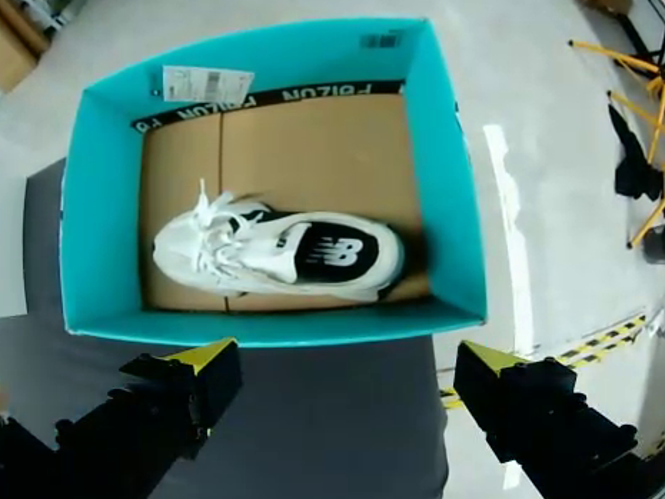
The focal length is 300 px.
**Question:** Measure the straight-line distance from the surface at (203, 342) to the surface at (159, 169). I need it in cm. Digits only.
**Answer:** 29.1

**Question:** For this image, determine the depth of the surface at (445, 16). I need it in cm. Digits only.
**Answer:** 117.9

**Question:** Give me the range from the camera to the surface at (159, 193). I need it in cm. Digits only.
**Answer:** 37.8

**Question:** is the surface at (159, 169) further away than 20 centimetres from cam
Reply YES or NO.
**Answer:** YES

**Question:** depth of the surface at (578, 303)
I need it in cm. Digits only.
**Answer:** 107.5

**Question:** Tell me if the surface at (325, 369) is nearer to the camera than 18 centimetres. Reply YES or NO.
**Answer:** NO

